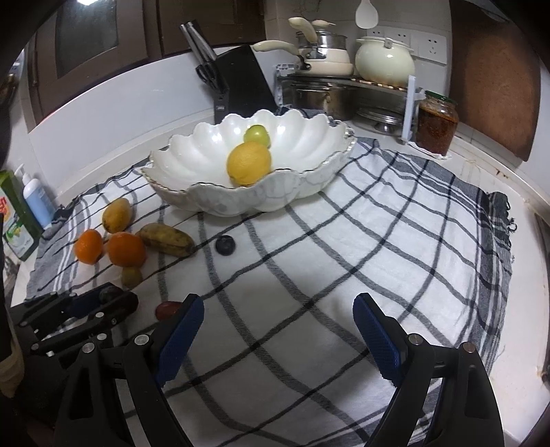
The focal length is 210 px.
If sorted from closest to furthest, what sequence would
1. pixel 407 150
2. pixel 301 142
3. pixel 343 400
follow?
pixel 343 400 → pixel 301 142 → pixel 407 150

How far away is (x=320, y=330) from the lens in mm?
144

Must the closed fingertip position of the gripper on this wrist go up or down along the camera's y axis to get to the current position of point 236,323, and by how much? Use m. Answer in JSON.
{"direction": "down", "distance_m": 0.031}

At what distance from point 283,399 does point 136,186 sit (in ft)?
1.35

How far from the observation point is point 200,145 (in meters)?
0.34

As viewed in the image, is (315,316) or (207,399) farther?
(315,316)

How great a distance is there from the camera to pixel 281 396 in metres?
0.11

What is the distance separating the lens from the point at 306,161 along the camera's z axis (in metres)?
0.31

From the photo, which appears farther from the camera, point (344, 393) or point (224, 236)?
point (224, 236)

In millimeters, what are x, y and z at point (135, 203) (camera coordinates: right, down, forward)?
(-235, -54, 290)

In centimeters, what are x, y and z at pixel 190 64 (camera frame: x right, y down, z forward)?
(-23.0, -45.1, 38.3)

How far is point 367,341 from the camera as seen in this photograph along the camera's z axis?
0.294 feet

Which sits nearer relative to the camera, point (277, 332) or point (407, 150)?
point (277, 332)

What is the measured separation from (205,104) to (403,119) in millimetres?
519

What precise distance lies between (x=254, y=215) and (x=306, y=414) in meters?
0.20

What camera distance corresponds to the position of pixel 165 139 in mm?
459

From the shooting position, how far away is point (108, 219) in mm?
215

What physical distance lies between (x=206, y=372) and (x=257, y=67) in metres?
0.59

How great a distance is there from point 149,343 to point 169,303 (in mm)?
93

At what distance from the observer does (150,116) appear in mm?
407

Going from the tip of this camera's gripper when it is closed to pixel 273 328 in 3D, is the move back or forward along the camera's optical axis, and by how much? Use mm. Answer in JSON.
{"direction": "forward", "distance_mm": 19}

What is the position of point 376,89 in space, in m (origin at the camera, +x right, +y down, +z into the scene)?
(0.220, -0.327, 0.351)

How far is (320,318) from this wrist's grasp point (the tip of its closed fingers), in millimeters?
46

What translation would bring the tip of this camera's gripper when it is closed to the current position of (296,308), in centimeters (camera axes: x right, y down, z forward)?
(1.3, 2.0, 2.9)

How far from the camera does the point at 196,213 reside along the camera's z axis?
0.840ft

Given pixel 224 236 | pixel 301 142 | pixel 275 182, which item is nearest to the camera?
pixel 275 182

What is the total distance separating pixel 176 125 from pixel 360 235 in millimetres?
530
